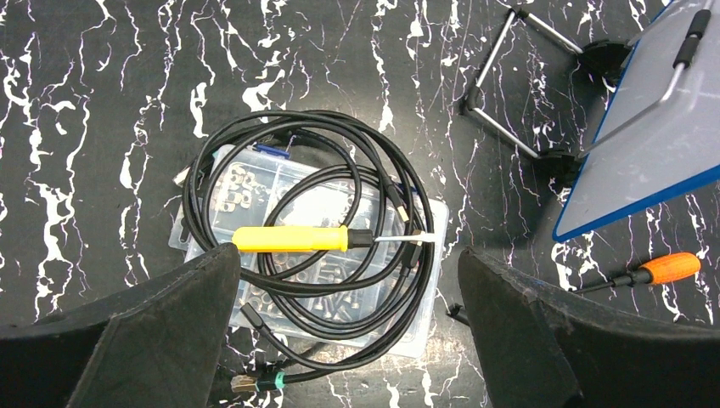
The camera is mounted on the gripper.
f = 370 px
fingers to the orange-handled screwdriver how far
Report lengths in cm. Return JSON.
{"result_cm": 42}

